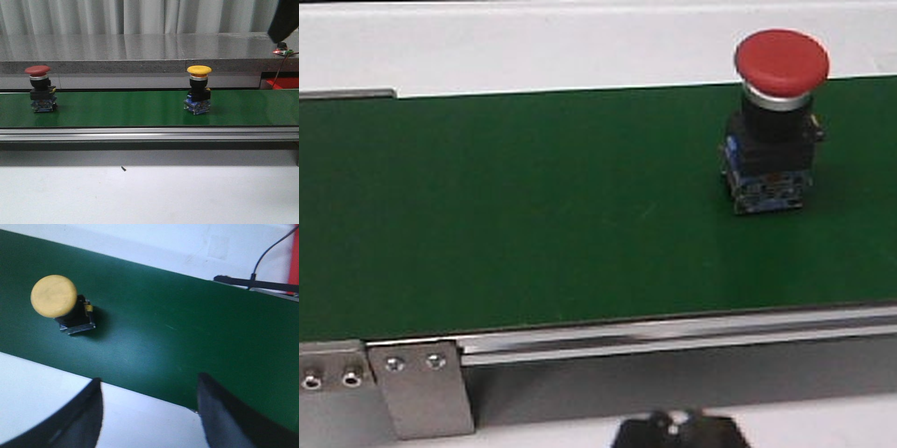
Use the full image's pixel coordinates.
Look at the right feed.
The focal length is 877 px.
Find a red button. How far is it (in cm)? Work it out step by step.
Pixel: (779, 65)
Edges: (735, 65), (830, 65)
Apparent size = 830 - 735 = 95 px
Physical size ~ 3.8 cm
Depth = focal length * physical size / apparent size = 877 * 3.8 / 95 = 35.1 cm
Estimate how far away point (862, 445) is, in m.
0.409
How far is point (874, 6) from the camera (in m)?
0.642
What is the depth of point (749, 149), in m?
0.371
